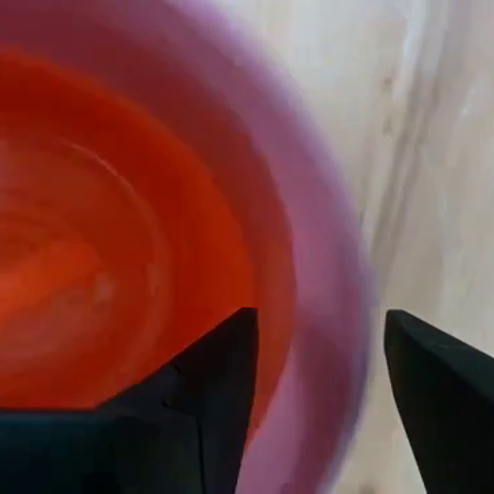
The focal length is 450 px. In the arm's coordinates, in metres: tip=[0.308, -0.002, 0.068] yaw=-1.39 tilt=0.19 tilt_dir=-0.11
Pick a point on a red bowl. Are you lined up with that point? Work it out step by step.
Red bowl: at (37, 261)
Going straight down, the gripper lands at: (290, 269)
Gap right in the picture ≈ -0.095 m
Gap up in the picture ≈ 0.007 m
Picture right, in the arm's axes = (cos(yaw), sin(yaw)) = (cos(-1.39), sin(-1.39)) = (0.180, -0.984)
Picture up, in the arm's axes = (-sin(yaw), cos(yaw)) = (0.984, 0.180)
Move = gap right × picture right + gap up × picture up = -0.095 × (0.180, -0.984) + 0.007 × (0.984, 0.180) = (-0.010, 0.095) m
New position = tip + move = (0.308, -0.002) + (-0.010, 0.095) = (0.298, 0.093) m
Distance to move = √((-0.010)² + 0.095²) = 0.096 m
Lined up (within 0.02 m)? 0.096 ≥ 0.02, so no
